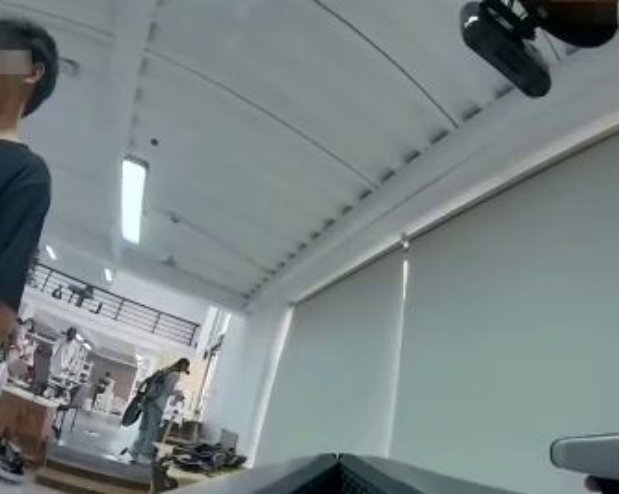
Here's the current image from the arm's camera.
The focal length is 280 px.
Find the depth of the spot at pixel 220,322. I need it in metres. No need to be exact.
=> 5.0
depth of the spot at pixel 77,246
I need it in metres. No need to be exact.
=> 3.1
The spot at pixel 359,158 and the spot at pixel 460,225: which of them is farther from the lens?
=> spot at pixel 359,158
